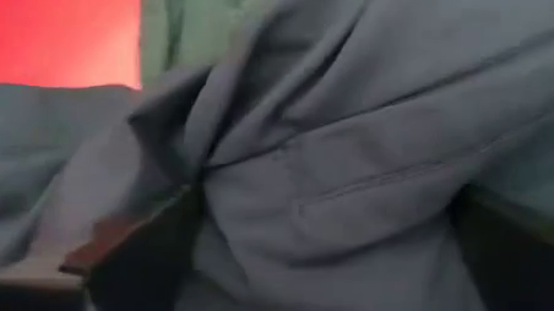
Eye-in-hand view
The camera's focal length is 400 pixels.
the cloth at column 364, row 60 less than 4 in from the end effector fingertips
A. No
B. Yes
B
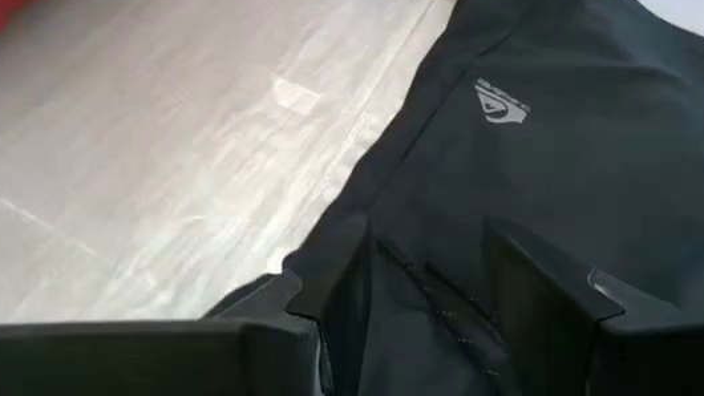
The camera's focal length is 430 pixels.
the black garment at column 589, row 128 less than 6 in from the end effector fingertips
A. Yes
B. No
B
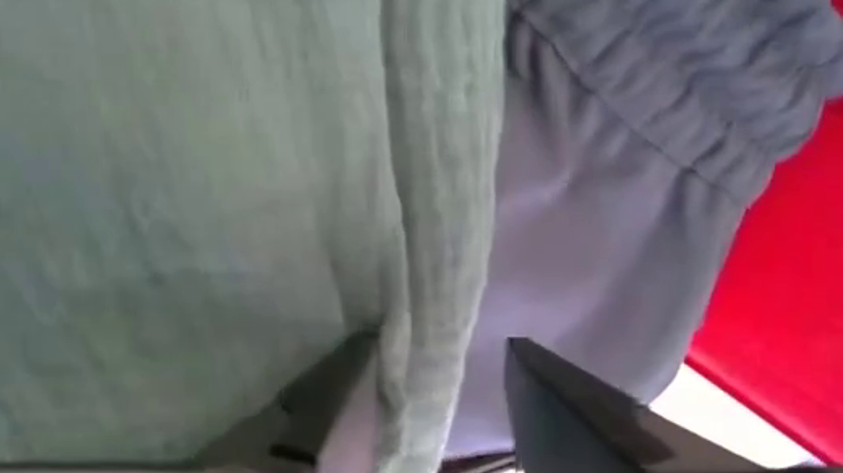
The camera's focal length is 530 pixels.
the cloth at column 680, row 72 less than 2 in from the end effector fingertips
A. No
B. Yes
A
